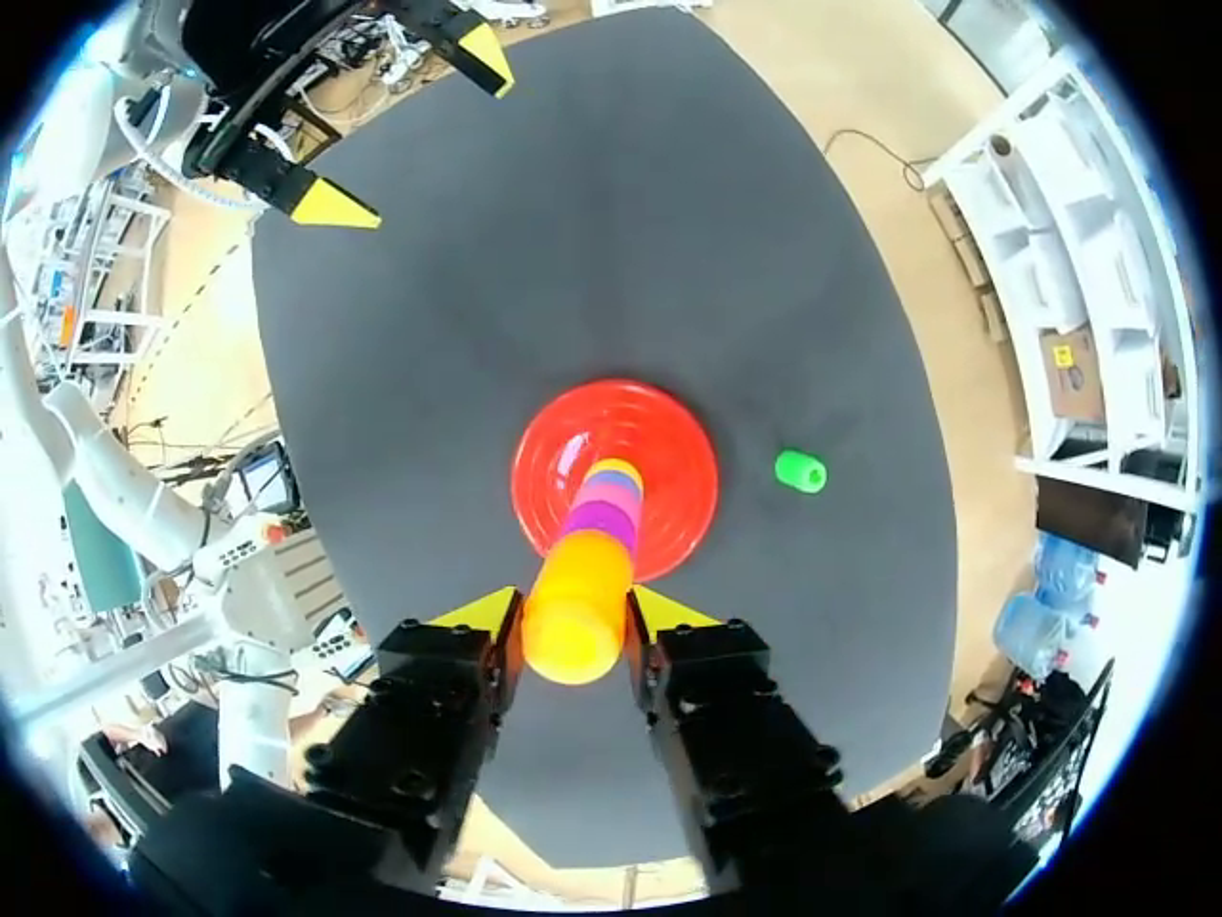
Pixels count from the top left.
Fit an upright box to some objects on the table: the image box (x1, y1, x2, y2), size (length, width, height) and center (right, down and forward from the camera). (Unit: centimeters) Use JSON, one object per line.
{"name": "green cylinder", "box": [775, 449, 827, 495], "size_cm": [3.0, 2.6, 5.0], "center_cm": [15.0, 1.1, 30.1]}

